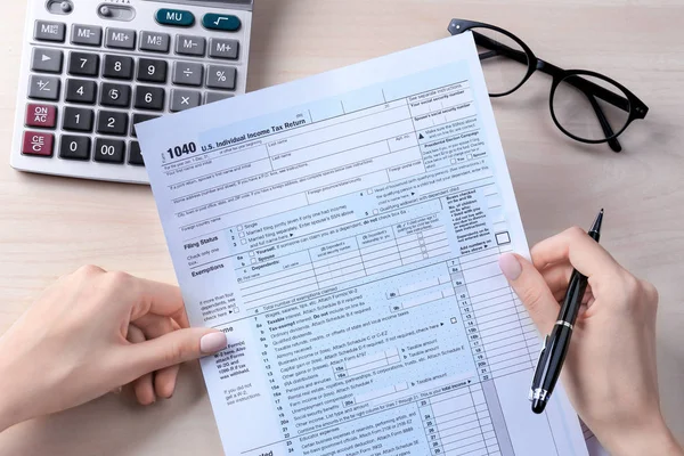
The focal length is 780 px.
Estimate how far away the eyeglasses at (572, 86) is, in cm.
75.5
